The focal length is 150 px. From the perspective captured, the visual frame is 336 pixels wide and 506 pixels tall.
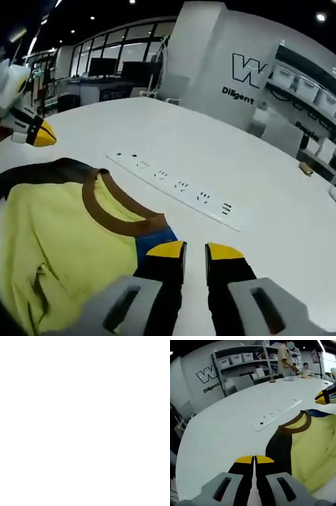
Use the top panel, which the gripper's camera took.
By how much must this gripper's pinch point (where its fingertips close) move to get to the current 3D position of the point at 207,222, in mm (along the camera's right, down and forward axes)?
(23, 15, 70)

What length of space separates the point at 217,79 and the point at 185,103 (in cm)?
65.6

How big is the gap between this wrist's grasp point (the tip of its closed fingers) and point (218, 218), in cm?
9.1

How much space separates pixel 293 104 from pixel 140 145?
2.342 meters

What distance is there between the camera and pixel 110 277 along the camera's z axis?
0.107 metres

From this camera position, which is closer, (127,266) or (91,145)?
(127,266)

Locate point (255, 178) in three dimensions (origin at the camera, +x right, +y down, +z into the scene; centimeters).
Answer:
(21.0, 2.3, 31.2)

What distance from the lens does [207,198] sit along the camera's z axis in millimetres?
233

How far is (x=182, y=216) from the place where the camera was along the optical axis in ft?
0.646

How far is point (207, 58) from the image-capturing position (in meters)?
1.757

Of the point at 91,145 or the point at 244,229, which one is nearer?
the point at 244,229

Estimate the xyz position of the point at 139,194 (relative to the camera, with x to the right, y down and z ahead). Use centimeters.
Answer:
(-4.3, 4.0, 21.6)

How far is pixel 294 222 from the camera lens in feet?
0.658

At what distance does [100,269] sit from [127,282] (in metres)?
0.086

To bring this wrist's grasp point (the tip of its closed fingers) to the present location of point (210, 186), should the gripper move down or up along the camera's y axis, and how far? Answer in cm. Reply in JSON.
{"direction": "up", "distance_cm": 2.8}

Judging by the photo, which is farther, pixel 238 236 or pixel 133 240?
pixel 238 236

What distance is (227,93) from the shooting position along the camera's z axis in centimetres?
195.9

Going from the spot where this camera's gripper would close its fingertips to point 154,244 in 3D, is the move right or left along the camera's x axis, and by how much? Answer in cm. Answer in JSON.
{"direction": "left", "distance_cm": 4.9}

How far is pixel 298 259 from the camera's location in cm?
13.3

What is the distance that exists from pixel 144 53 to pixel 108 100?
6.735 ft

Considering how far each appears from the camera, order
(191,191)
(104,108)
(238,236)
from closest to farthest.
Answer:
1. (238,236)
2. (191,191)
3. (104,108)

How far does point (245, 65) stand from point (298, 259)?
96.03 inches

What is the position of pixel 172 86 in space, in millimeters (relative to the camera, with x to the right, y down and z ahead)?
(26, -1187, 1927)

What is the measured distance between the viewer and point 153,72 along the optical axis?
2030 millimetres

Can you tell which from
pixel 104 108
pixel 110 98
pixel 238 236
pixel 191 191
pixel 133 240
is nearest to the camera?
pixel 133 240

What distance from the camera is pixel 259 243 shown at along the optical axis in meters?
0.166

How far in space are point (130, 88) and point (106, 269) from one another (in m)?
2.358
